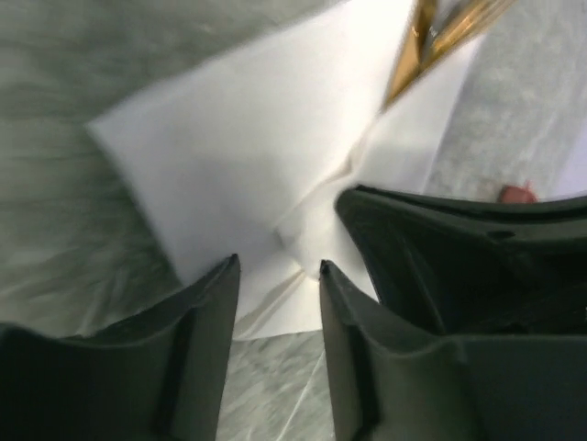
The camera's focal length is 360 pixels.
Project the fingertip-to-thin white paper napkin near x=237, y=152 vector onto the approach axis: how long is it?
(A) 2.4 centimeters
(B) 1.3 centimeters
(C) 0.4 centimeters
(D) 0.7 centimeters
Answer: A
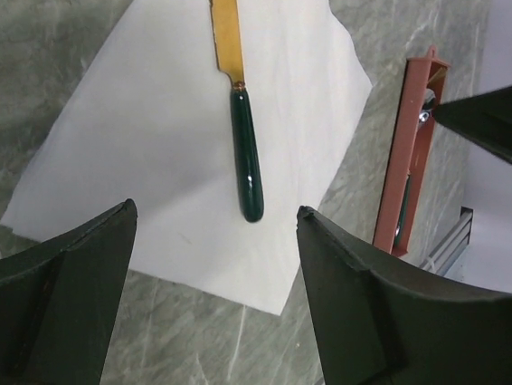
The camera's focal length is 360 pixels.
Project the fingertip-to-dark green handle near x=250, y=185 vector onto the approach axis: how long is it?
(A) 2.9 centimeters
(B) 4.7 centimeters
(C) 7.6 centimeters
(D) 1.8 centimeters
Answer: B
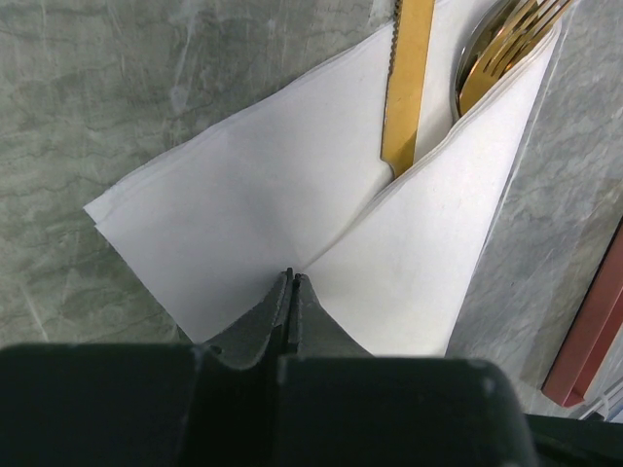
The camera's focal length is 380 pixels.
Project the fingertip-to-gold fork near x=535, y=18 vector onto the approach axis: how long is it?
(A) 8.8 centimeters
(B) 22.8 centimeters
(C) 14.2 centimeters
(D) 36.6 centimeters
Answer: A
